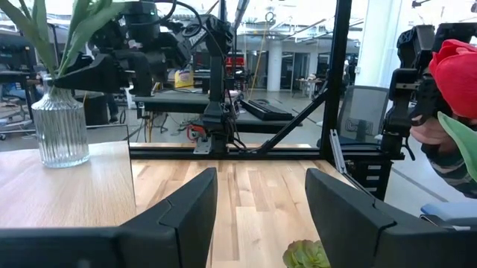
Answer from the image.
the vase distance (gripper tips): 33.7 centimeters
